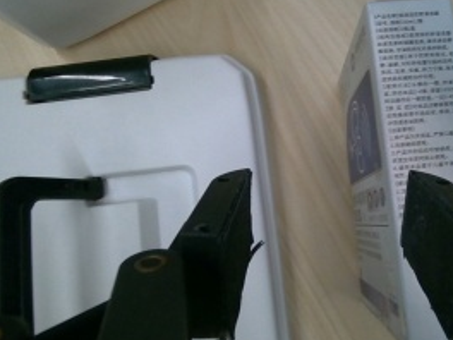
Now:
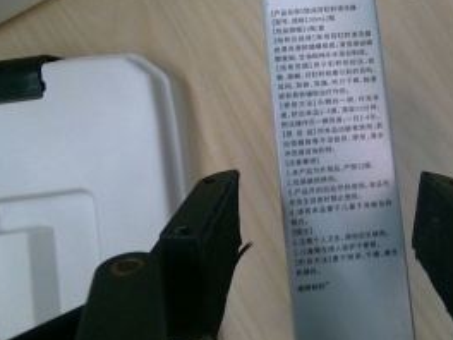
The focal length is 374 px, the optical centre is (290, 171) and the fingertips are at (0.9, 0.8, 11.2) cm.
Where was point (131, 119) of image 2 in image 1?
[226, 108]
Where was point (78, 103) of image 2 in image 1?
[181, 94]
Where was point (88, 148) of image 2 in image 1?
[189, 132]
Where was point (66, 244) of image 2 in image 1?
[167, 214]
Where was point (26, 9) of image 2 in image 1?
[126, 18]
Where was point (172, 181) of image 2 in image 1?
[259, 162]
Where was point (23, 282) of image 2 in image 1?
[134, 244]
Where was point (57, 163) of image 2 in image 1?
[163, 144]
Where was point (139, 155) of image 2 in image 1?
[234, 138]
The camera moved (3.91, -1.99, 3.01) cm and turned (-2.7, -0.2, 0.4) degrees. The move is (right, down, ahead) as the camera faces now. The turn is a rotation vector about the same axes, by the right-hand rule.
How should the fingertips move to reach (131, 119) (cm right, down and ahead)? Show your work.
Match in image 1: (226, 108)
Lens distortion: small
Corrected for the turn = (226, 108) rotated by (2.7, 0.2, -0.4) degrees = (226, 90)
Disparity in x = 226 − 131 = 95 px
Pixels from centre = 226 − 290 = -64 px
Depth = (focal length × move right − pixels from centre × move ahead) ÷ disparity = (374 × 3.91 − (-64) × 3.01) ÷ 95 = (1462.34 − (-192.64)) ÷ 95 = 1654.98 ÷ 95 = 17.4 cm
Right of the camera = (x − centre x) × depth ÷ focal length = (131 − 290) × 17.4 ÷ 374 = -7.4 cm
Down from the camera = (y − centre y) × depth ÷ focal length = (119 − 171) × 17.4 ÷ 374 = -2.4 cm
From the fingertips = (right, down, depth) − fingertips = (-7.4, -2.4, 17.4) − (0.9, 0.8, 11.2) = (-8.3, -3.2, 6.2) cm
Between the fingers? no
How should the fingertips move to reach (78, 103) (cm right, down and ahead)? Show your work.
Match in image 1: (181, 94)
Lens distortion: small
Corrected for the turn = (181, 94) rotated by (2.7, 0.2, -0.4) degrees = (181, 76)
Disparity in x = 181 − 78 = 103 px
Pixels from centre = 181 − 290 = -109 px
Depth = (focal length × move right − pixels from centre × move ahead) ÷ disparity = (374 × 3.91 − (-109) × 3.01) ÷ 103 = (1462.34 − (-328.09)) ÷ 103 = 1790.43 ÷ 103 = 17.4 cm
Right of the camera = (x − centre x) × depth ÷ focal length = (78 − 290) × 17.4 ÷ 374 = -9.9 cm
Down from the camera = (y − centre y) × depth ÷ focal length = (103 − 171) × 17.4 ÷ 374 = -3.2 cm
From the fingertips = (right, down, depth) − fingertips = (-9.9, -3.2, 17.4) − (0.9, 0.8, 11.2) = (-10.8, -4.0, 6.2) cm
Between the fingers? no
